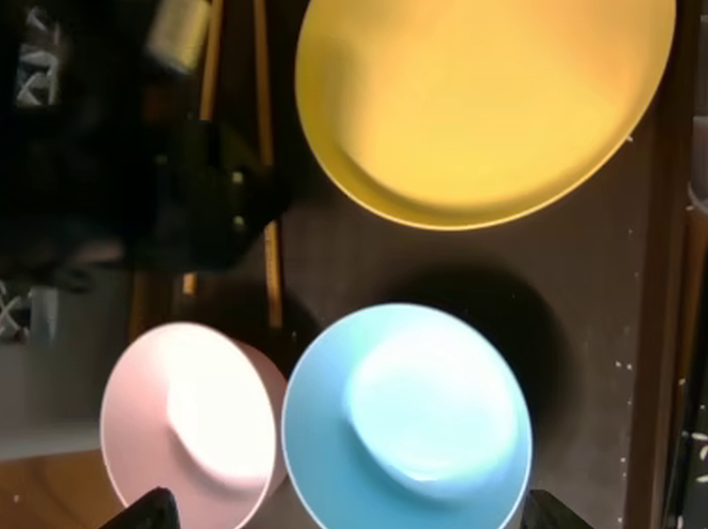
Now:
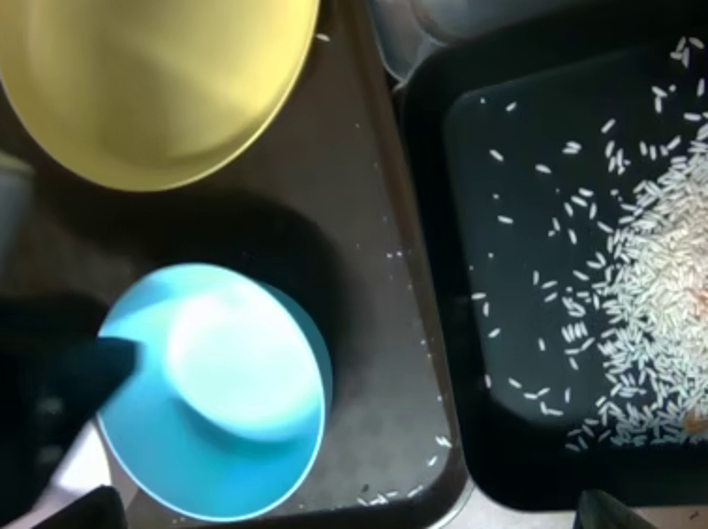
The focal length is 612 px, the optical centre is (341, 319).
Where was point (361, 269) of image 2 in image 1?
[584, 367]
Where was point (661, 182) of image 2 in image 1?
out of view
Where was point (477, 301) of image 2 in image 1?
[698, 441]
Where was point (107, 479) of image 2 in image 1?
[247, 469]
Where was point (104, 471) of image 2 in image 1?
[246, 461]
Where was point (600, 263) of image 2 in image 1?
out of view
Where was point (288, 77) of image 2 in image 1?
[581, 166]
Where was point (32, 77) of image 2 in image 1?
[323, 84]
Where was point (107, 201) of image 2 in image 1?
[348, 216]
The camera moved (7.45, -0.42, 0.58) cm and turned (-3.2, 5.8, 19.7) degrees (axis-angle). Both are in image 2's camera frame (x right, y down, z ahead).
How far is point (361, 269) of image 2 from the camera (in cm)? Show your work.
Match in image 1: (584, 367)
Lens distortion: small
With the camera's turn undone = (584, 367) rotated by (3.2, -5.8, -19.7) degrees = (512, 261)
Disparity in x = 512 − 361 = 151 px
Pixels from centre = 512 − 341 = 171 px
Depth = (focal length × move right − pixels from centre × move ahead) / disparity = (612 × 7.45 − 171 × 0.58) / 151 = (4559.4 − 99.18) / 151 = 4460.22 / 151 = 29.5 cm
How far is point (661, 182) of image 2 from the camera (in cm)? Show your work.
Match in image 1: out of view, so can't triangulate
Depth ≈ 24.5 cm
